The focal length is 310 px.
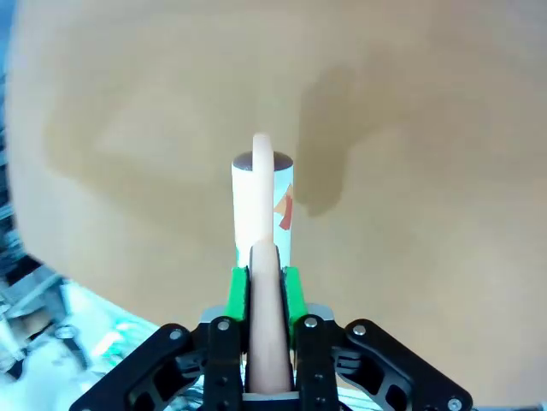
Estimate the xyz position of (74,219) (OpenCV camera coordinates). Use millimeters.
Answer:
(-353, 16, 469)

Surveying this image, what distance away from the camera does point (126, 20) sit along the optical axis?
12.36 inches

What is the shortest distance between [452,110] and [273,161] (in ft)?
0.61

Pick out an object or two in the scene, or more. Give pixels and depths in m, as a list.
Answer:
- roller [262, 200]: 0.198 m
- table [409, 128]: 0.274 m

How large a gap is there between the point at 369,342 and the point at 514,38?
0.31 m

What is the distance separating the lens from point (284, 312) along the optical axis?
0.461 feet

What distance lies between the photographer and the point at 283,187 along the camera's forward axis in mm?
215

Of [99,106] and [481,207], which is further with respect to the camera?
[99,106]

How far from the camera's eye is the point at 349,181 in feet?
1.03

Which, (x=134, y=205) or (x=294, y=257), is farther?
(x=134, y=205)

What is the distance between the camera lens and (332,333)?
0.386 ft

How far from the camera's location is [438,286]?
328 millimetres

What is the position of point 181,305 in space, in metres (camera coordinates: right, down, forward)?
(-0.146, 0.149, 0.458)

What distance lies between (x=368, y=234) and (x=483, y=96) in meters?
0.19

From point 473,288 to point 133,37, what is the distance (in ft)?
1.73

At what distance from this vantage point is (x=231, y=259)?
1.293ft

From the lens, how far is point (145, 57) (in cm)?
32.6

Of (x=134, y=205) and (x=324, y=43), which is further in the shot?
(x=134, y=205)
